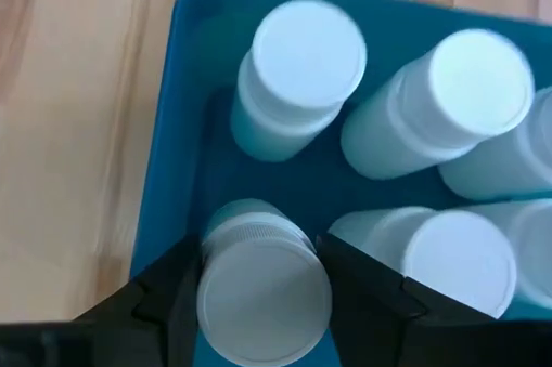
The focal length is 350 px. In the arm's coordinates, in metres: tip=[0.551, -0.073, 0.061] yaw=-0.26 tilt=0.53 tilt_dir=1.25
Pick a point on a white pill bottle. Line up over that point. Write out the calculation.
White pill bottle: at (261, 292)
Where the gripper would land: (265, 253)
Gap right in the image ≈ -0.003 m
Gap up in the image ≈ -0.010 m
Image right, in the arm's axes = (cos(yaw), sin(yaw)) = (cos(-0.26), sin(-0.26)) = (0.966, -0.257)
Image up, in the arm's axes = (-sin(yaw), cos(yaw)) = (0.257, 0.966)
Move = gap right × image right + gap up × image up = -0.003 × (0.966, -0.257) + (-0.010) × (0.257, 0.966) = (-0.005, -0.009) m
New position = tip + move = (0.551, -0.073) + (-0.005, -0.009) = (0.546, -0.082) m
Length of the move = √((-0.005)² + (-0.009)²) = 0.010 m
Lined up before moving (within 0.02 m)? 0.010 < 0.02, so yes
